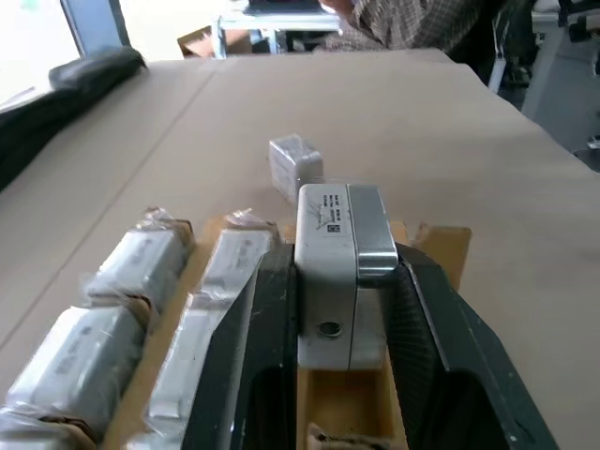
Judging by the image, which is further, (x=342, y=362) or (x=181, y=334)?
(x=181, y=334)

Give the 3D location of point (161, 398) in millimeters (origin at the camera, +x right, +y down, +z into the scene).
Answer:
(-40, 47, 102)

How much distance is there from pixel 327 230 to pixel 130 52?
22.61 inches

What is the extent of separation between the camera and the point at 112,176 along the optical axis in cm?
30.4

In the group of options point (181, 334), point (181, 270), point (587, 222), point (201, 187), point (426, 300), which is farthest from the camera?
point (201, 187)

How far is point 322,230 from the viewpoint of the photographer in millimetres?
85

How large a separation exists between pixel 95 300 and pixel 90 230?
13.2 centimetres

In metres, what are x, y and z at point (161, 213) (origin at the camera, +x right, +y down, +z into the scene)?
(-0.070, -0.009, 0.183)

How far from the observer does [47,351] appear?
0.392 feet

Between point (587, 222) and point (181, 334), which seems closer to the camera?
point (181, 334)

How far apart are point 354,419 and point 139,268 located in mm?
99

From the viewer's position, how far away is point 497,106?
1.290ft

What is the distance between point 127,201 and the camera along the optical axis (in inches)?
10.75

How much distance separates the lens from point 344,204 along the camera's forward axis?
94 millimetres

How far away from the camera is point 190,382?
0.343 feet

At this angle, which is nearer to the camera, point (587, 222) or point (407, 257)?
point (407, 257)

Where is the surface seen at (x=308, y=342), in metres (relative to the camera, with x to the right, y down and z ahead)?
(0.002, 0.028, 0.091)

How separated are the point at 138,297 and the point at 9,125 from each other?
284 millimetres

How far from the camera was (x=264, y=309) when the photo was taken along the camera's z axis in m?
0.07

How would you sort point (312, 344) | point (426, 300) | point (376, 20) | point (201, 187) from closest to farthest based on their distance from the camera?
point (426, 300) → point (312, 344) → point (201, 187) → point (376, 20)

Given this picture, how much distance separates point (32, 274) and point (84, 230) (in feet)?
0.14

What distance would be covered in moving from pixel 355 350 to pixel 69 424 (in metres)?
0.08

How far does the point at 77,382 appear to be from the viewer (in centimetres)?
10.9
